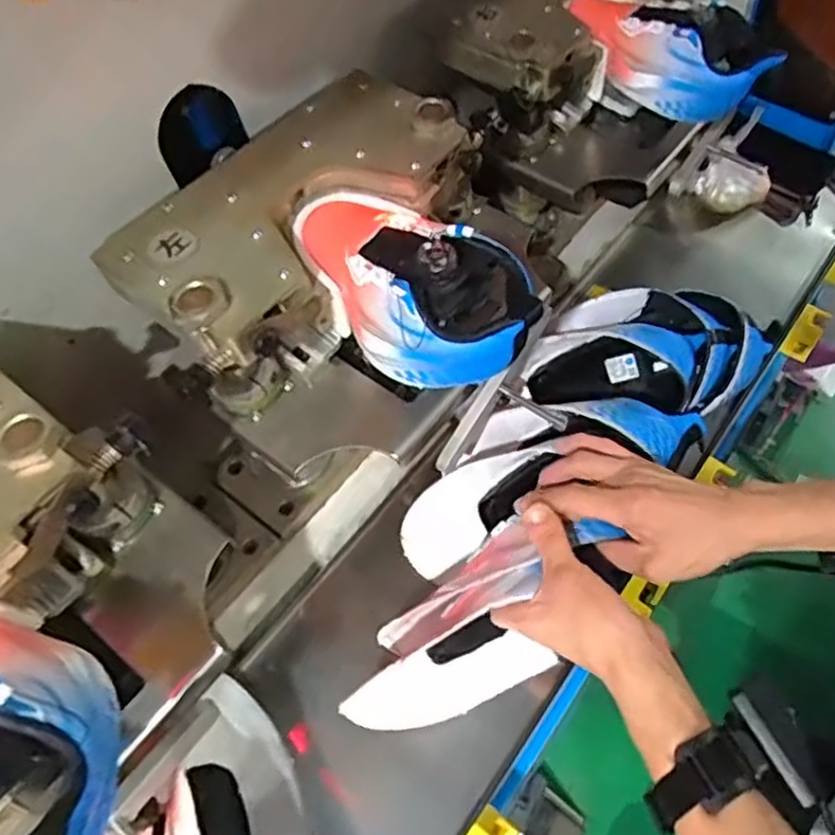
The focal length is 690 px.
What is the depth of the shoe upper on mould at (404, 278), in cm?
50.9
